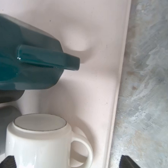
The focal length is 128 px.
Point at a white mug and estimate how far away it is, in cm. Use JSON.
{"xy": [40, 149], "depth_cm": 13.6}
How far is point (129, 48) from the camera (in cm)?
16.2
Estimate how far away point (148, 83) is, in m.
0.15
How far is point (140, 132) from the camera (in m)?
0.16
